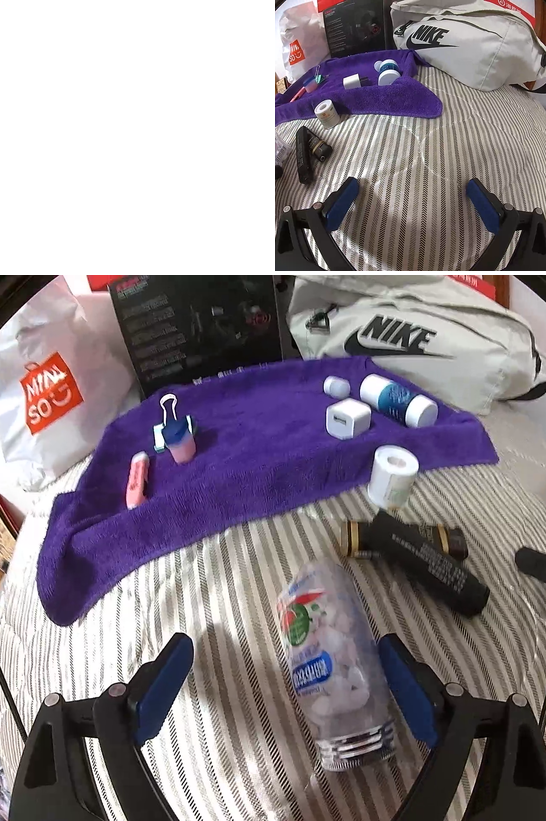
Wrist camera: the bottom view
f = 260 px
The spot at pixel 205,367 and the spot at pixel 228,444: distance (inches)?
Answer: approximately 7.7 in
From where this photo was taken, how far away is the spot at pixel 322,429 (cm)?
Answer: approximately 21.1 cm
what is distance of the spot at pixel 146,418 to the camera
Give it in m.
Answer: approximately 0.250 m
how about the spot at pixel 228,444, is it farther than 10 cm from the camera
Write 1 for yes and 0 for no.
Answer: 1
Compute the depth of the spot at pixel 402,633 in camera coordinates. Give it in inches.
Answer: approximately 4.4 in
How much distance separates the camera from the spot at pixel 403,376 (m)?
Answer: approximately 0.254 m
